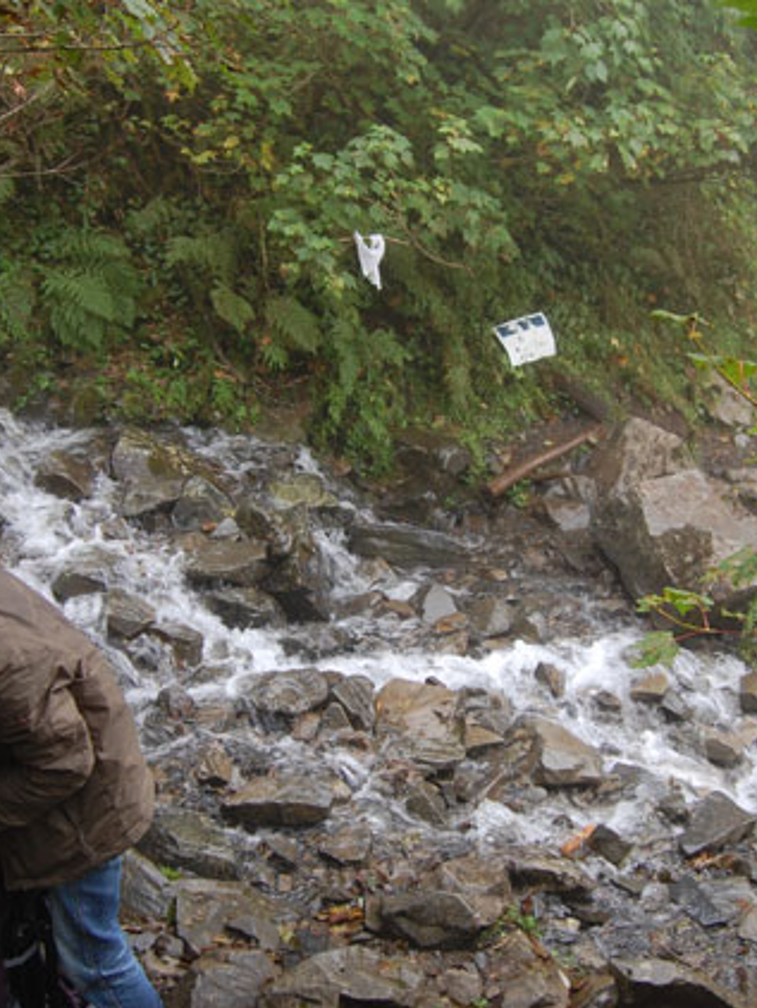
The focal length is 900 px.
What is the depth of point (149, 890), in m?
3.871
